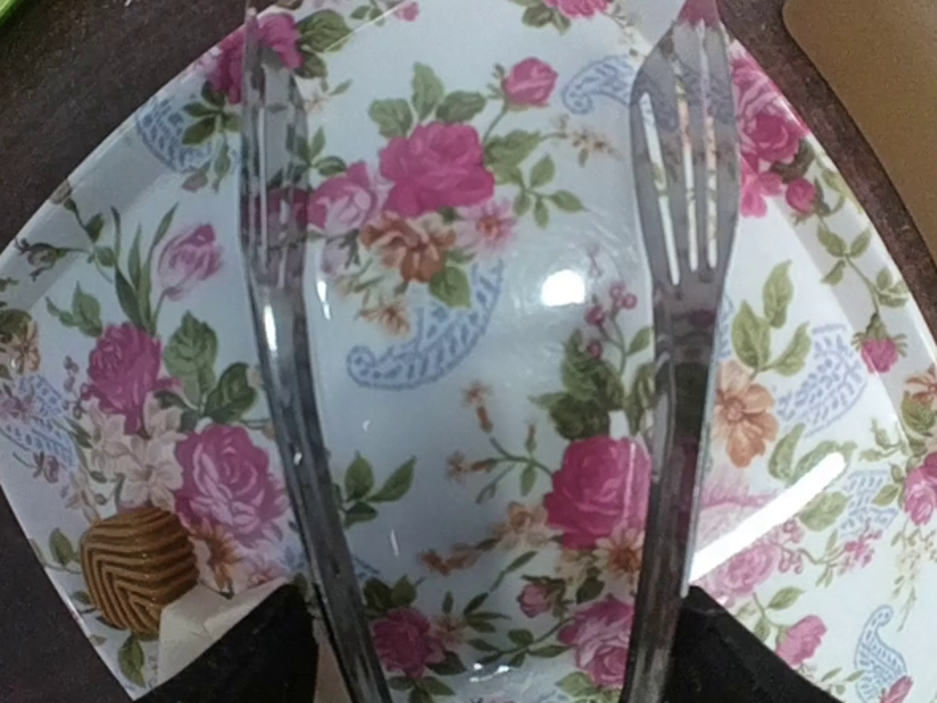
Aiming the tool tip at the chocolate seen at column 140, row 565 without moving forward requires 7.7 cm left and 0.2 cm up.
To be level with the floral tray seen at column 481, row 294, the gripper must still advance 4.3 cm.
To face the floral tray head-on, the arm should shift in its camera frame up.
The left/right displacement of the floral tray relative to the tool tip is 0.2 cm left.
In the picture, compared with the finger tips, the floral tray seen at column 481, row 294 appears higher.
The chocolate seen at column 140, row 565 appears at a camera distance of 9.5 cm.
